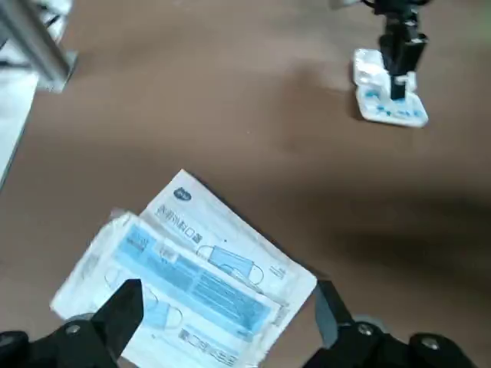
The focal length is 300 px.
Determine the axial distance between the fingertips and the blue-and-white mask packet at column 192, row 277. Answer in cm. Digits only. 20.3
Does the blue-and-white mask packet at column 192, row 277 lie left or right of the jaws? left
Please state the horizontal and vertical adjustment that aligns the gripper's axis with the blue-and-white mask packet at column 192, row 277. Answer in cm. 6.3 left and 8.6 down
